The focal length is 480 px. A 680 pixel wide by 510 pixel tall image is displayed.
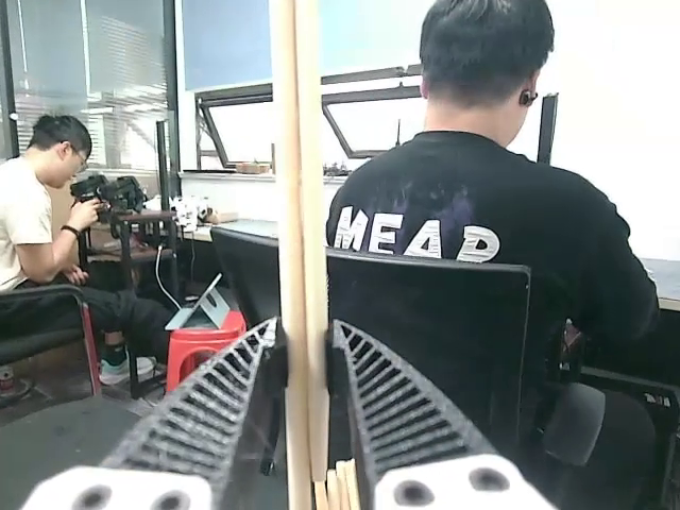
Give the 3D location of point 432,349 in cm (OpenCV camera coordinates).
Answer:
(11.7, 12.0, 56.8)

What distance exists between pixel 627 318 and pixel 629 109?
1.34m

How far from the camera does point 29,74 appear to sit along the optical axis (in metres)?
2.49

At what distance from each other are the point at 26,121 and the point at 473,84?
8.523 feet

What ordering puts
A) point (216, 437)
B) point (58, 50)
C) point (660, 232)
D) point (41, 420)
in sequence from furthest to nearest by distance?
point (58, 50)
point (660, 232)
point (41, 420)
point (216, 437)

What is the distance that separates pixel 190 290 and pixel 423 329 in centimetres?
198.2

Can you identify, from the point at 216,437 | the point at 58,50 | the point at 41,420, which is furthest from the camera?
the point at 58,50

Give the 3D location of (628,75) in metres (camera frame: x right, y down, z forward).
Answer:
(1.043, -0.607, 1.712)

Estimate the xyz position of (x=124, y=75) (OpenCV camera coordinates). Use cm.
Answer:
(-121.0, -99.2, 280.6)

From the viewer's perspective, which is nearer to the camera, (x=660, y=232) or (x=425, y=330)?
(x=425, y=330)

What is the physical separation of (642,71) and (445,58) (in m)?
1.43

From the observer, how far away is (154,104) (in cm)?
290.1

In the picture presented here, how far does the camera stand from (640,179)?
172.7cm

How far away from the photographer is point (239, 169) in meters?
2.60

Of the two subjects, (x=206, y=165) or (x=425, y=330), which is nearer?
(x=425, y=330)

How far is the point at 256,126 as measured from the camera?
8.280 feet

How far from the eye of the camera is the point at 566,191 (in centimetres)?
62.4

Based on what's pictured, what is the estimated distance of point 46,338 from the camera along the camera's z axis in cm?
174.9

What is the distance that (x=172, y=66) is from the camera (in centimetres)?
281.2

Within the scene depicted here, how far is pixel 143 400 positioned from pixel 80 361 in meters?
0.48

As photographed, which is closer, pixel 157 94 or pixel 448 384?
pixel 448 384

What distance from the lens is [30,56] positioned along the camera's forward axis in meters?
2.48

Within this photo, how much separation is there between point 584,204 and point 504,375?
0.822ft
